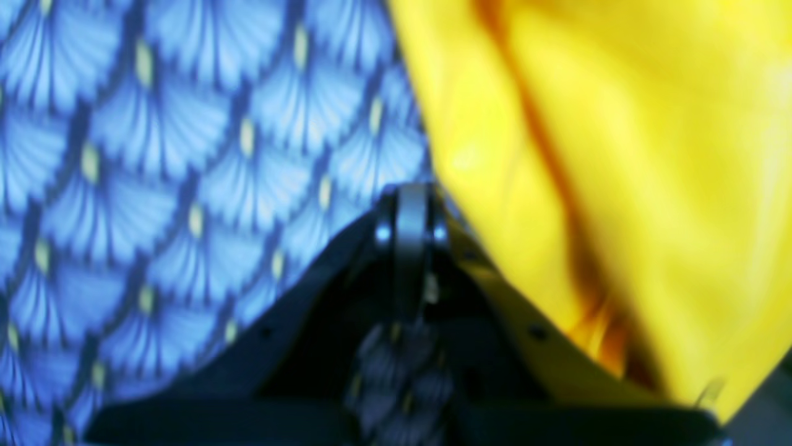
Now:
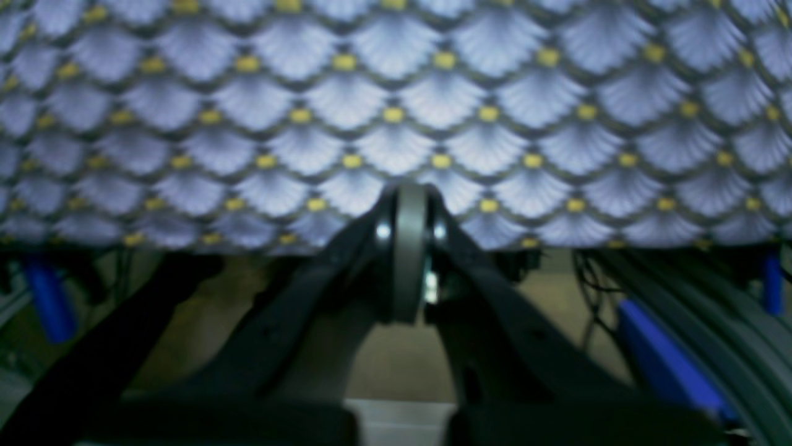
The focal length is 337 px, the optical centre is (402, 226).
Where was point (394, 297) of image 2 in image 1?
on the gripper
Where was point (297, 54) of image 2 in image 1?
out of view
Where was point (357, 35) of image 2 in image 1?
out of view
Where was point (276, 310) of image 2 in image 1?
on the gripper
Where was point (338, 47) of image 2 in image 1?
out of view
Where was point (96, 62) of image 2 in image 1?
out of view
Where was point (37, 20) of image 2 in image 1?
out of view
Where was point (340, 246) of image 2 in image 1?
on the gripper
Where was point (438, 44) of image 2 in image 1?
out of view
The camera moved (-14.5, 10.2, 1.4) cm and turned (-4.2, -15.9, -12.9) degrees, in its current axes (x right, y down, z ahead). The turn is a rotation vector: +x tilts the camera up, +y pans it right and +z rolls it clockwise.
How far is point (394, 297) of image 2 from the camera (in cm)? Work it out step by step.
Same point in image 1: it moves with the camera, so can't triangulate
Estimated depth ≈ 10.3 cm
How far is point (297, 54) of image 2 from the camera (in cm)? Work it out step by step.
Same point in image 1: out of view, so can't triangulate
Estimated depth ≈ 13.1 cm
